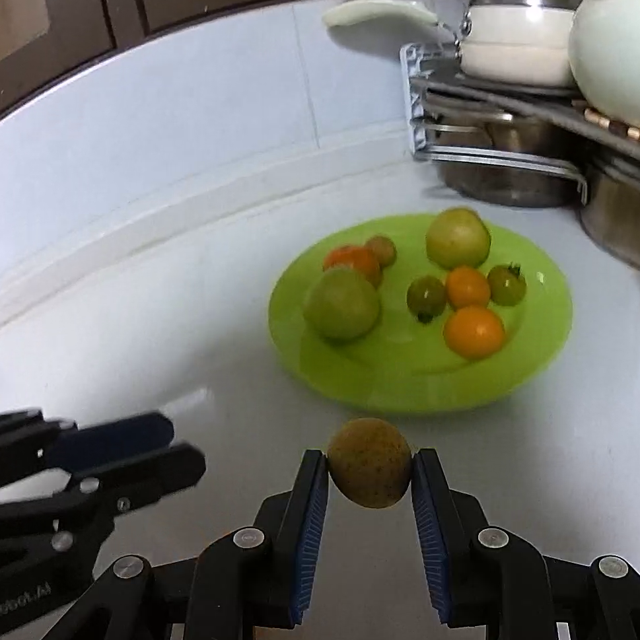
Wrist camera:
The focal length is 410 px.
1. To drag a selection box from the center of the orange at 475,330 to the center of the small yellow-brown fruit at 368,456 in top-origin pixel coordinates, would the y displacement be positive or negative?
positive
2. Scanning the photo from the right edge inward, does the orange at 475,330 show up earlier than the small yellow-brown fruit at 368,456?
yes
3. Scrolling through this picture from its upper end, which of the small yellow-brown fruit at 368,456 or the orange at 475,330 do you come across first?
the orange
4. To slide the small yellow-brown fruit at 368,456 until it touches the orange at 475,330, which way, left or right, must the small yellow-brown fruit at 368,456 be pushed as seen in the image?
right
